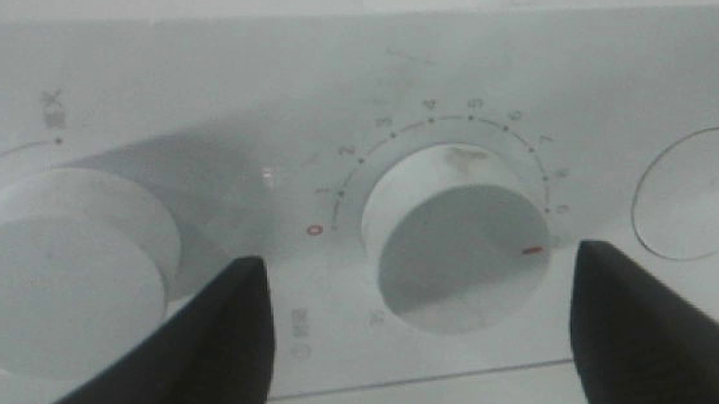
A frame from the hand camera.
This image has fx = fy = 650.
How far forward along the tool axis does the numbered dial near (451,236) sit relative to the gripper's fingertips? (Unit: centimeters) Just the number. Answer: 0.7
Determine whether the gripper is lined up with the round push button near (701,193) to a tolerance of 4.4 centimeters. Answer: Nope
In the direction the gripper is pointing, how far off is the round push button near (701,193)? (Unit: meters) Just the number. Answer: 0.033
